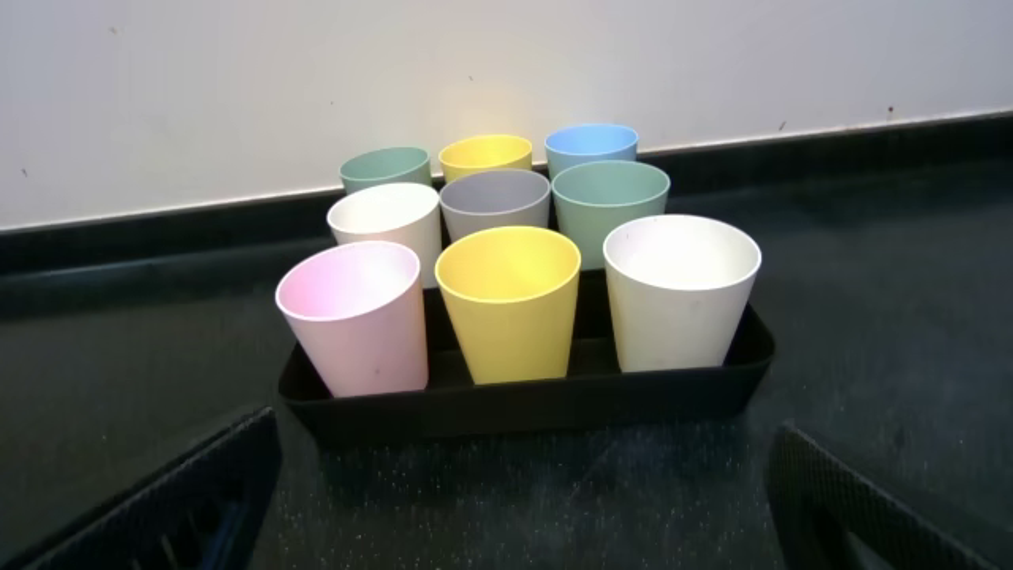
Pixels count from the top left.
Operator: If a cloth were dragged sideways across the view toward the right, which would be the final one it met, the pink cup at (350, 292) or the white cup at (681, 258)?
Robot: the white cup
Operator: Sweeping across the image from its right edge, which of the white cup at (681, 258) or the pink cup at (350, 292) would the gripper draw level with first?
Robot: the white cup
